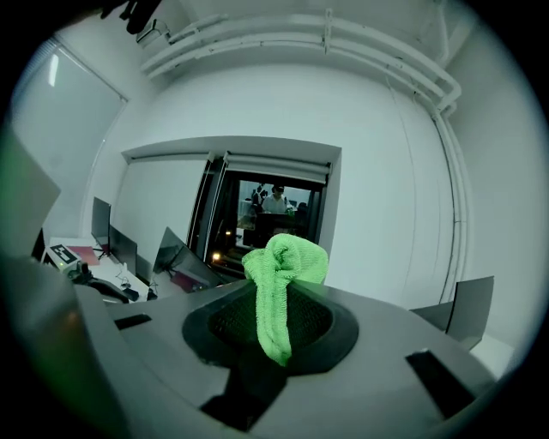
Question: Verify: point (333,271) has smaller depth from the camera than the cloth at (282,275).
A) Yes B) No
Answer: B)

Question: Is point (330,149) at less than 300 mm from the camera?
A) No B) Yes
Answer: A)

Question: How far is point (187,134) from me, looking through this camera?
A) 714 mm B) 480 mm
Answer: A)

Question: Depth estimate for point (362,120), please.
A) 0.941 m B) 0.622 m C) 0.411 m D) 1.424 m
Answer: B)

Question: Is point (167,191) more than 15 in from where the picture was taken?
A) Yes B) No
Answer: A)

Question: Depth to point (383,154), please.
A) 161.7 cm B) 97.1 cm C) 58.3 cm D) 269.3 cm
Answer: C)

